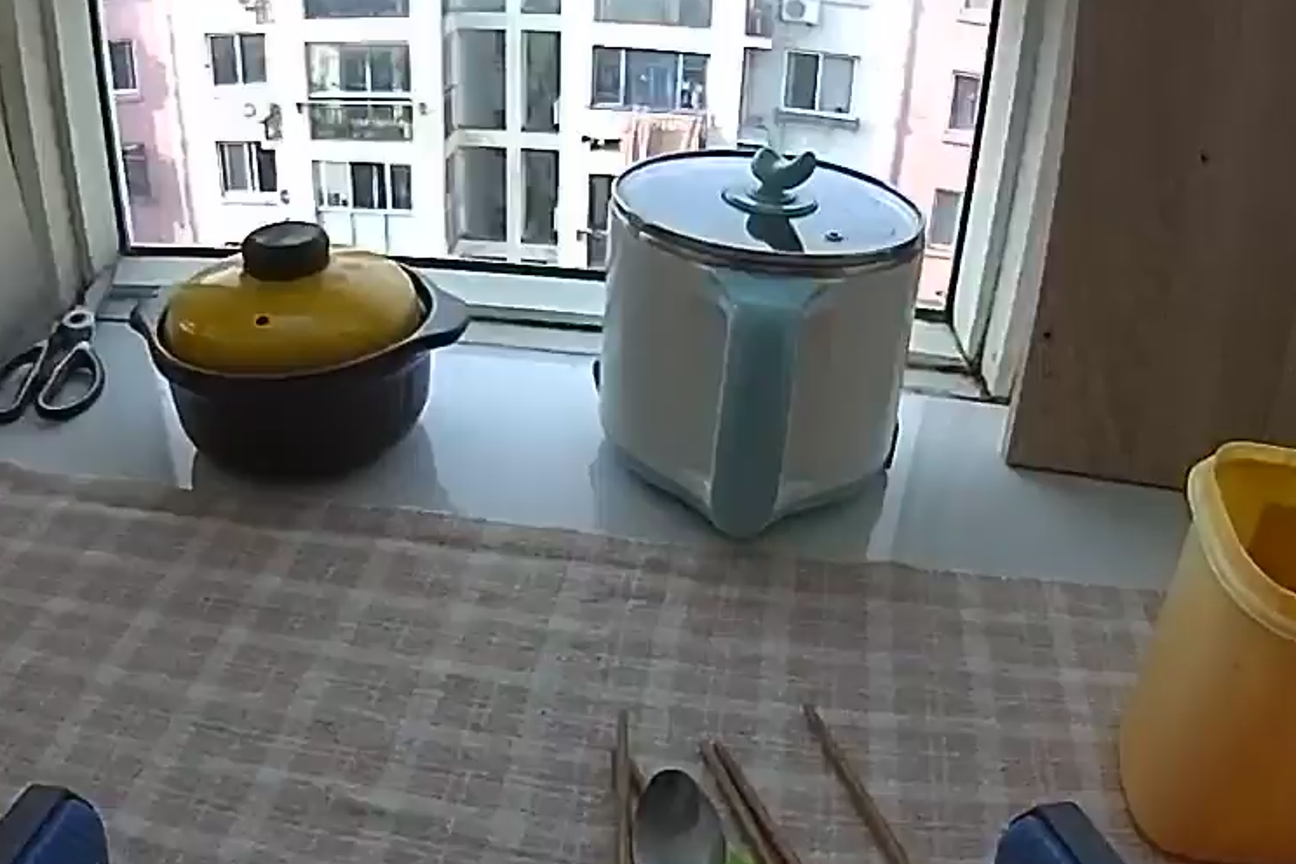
what depth is the yellow lid located at (x=288, y=307) at 0.551 m
what depth is the metal spoon at 0.376 m
The yellow lid located at (x=288, y=307) — how long is it? 0.144 m
